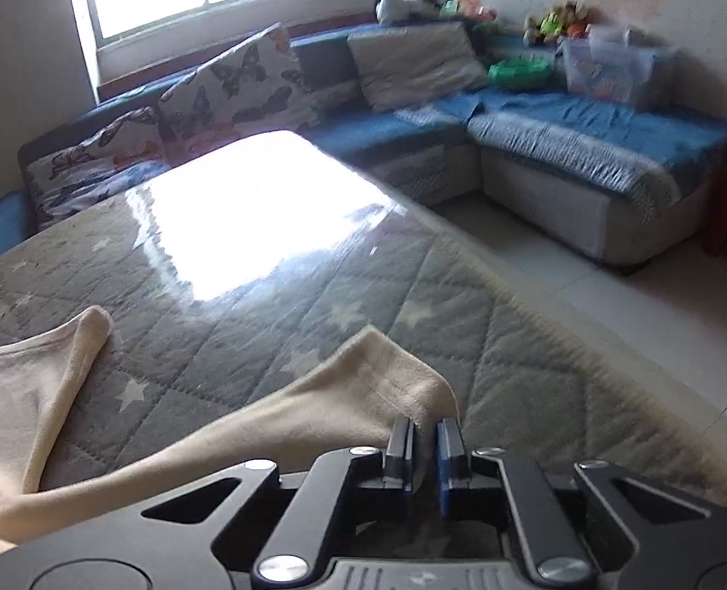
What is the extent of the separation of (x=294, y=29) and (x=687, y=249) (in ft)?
7.207

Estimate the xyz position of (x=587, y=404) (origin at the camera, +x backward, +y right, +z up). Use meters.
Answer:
(-0.178, 0.093, -0.046)

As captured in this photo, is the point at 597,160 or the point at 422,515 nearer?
the point at 422,515

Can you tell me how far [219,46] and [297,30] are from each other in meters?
0.432

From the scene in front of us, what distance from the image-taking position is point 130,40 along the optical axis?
214.8 cm

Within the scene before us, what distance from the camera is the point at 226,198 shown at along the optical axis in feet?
1.489

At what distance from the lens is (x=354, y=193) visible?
15.61 inches

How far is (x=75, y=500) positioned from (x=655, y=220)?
1414 mm

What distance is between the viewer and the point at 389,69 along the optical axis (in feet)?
6.624

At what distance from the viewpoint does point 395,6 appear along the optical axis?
81.78 inches

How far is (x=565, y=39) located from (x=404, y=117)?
0.751 m

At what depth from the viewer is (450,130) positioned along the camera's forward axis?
1.639 m

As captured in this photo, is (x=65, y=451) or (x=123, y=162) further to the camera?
(x=123, y=162)

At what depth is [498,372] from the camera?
205mm

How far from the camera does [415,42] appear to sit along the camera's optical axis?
2006mm

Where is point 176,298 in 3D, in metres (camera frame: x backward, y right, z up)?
(-0.312, -0.131, -0.001)

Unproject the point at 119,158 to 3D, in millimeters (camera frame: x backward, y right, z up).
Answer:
(-1690, -1004, 553)

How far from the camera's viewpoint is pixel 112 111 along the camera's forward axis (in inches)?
67.84

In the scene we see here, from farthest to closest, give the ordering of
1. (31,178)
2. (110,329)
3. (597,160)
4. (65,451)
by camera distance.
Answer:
(31,178), (597,160), (110,329), (65,451)

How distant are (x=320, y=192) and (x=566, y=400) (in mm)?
294

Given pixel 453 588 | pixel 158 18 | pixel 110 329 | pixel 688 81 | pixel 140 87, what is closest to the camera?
pixel 453 588

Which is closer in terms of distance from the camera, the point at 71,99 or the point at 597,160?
the point at 597,160

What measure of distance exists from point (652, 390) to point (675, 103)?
75.10 inches
